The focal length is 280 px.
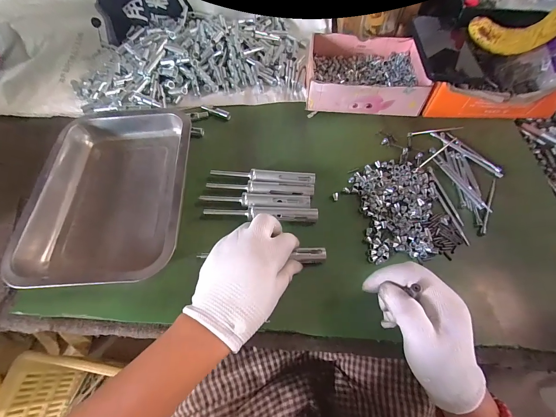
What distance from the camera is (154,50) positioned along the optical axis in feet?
1.56

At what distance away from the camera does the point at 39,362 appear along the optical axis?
0.61 metres

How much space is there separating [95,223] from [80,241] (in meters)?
0.03

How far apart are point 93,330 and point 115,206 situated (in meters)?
0.15

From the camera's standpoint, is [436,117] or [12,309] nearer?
[12,309]

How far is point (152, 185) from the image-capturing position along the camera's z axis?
384 mm

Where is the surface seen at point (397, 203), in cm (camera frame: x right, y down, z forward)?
(15.5, -0.6, 35.7)

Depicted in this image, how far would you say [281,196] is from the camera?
0.36m

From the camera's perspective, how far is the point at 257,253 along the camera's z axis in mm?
257

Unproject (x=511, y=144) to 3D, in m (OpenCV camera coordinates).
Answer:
(0.344, -0.095, 0.407)

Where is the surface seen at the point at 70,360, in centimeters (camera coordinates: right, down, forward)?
(-49.5, 36.2, 65.8)

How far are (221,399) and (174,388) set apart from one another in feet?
0.57

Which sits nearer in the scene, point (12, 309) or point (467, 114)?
point (12, 309)

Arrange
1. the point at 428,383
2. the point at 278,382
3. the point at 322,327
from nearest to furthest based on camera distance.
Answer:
the point at 428,383 < the point at 322,327 < the point at 278,382

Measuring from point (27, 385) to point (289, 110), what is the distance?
0.78m

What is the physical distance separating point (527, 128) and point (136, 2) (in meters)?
0.73

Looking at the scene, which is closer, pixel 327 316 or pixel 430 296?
pixel 430 296

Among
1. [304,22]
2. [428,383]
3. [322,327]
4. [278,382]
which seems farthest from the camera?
[304,22]

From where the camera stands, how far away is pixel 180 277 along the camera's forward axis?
0.32 m

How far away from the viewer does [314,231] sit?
1.138 ft

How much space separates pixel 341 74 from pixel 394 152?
177 millimetres

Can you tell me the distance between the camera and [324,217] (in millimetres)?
358

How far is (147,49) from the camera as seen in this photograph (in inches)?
18.92
